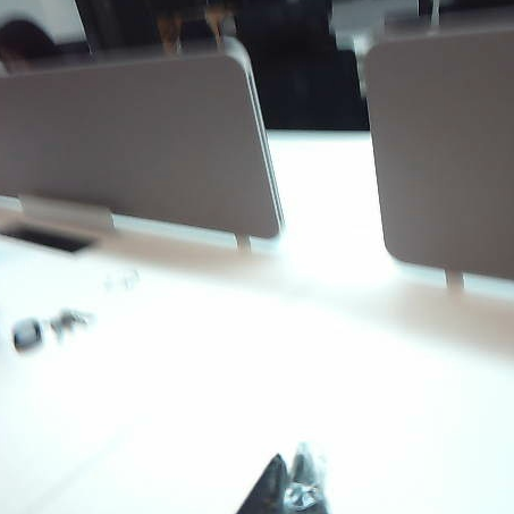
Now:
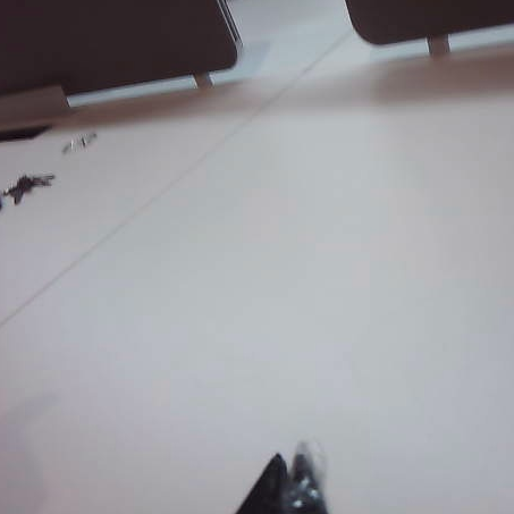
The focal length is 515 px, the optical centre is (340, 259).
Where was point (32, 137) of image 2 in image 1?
[75, 254]
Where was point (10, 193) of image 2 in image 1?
[52, 327]
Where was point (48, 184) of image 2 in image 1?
[87, 322]
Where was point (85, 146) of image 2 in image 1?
[127, 288]
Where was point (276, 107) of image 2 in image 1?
[307, 298]
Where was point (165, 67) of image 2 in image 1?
[212, 223]
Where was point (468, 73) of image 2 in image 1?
[478, 318]
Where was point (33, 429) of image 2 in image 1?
out of view
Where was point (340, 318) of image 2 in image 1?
out of view
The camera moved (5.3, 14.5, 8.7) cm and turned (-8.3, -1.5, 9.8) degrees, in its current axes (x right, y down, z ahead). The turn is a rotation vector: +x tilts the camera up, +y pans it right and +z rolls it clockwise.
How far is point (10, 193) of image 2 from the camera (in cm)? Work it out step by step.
Match in image 1: (52, 327)
Lens distortion: small
Without the rotation = (52, 327) rotated by (8.3, 1.5, -9.8) degrees = (83, 297)
Disparity in y = 297 - 193 = 104 px
Pixels from centre = 297 - 259 = 38 px
Depth = (focal length · move down - pixels from centre · move ahead) / disparity = (515 · 14.5 - 38 · 8.7) / 104 = (7467.5 - 330.6) / 104 = 7136.9 / 104 = 68.6 cm
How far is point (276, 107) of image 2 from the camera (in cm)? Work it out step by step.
Match in image 1: (307, 298)
Lens distortion: small
Without the rotation = (307, 298) rotated by (8.3, 1.5, -9.8) degrees = (321, 228)
Disparity in y = 228 - 107 = 121 px
Pixels from centre = 228 - 259 = -31 px
Depth = (focal length · move down - pixels from centre · move ahead) / disparity = (515 · 14.5 - (-31) · 8.7) / 121 = (7467.5 - (-269.7)) / 121 = 7737.2 / 121 = 63.9 cm
